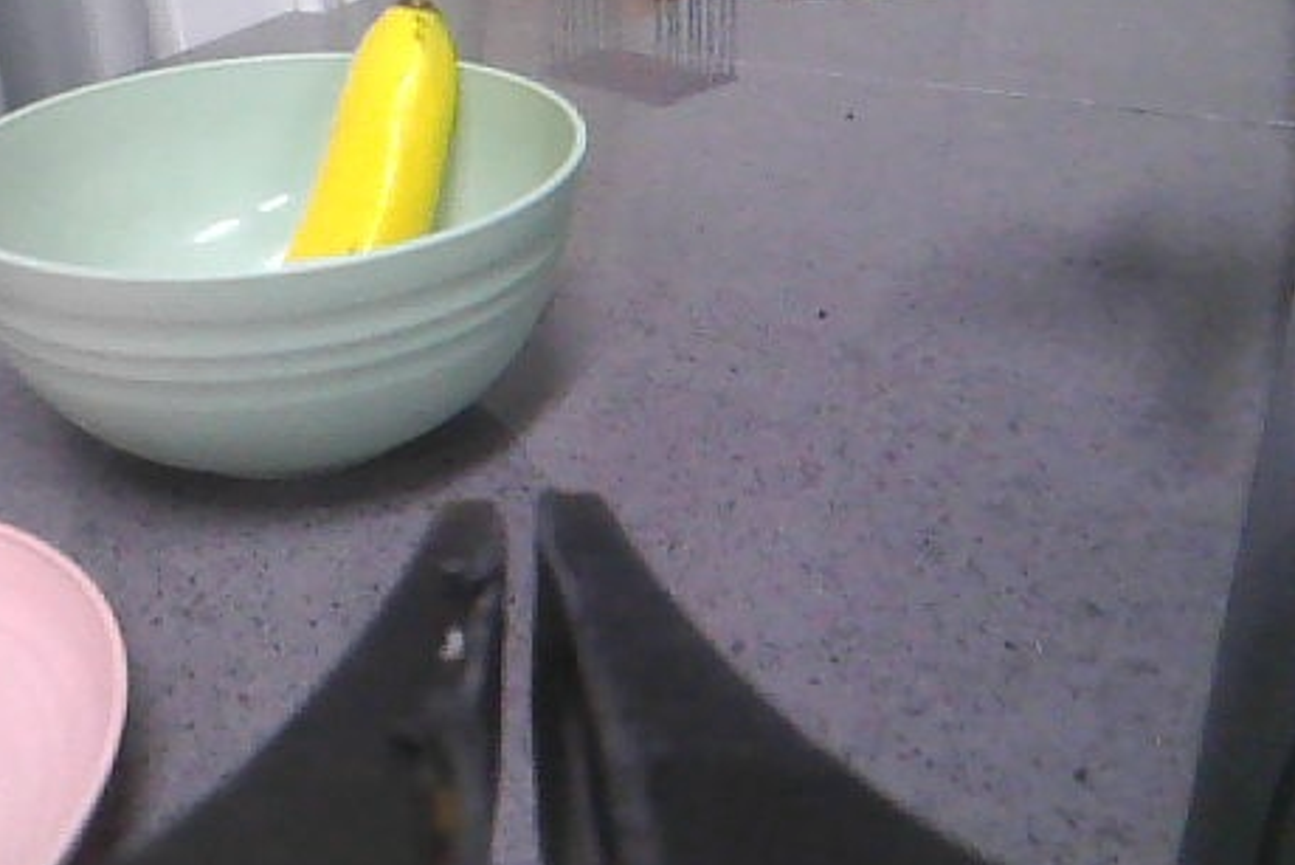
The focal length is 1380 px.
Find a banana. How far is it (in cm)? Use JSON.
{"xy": [375, 195], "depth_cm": 45.5}
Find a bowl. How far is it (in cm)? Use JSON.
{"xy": [119, 218], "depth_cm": 48.8}
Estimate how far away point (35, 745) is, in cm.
31.6
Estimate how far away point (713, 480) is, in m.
0.425
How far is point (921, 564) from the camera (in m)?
0.385
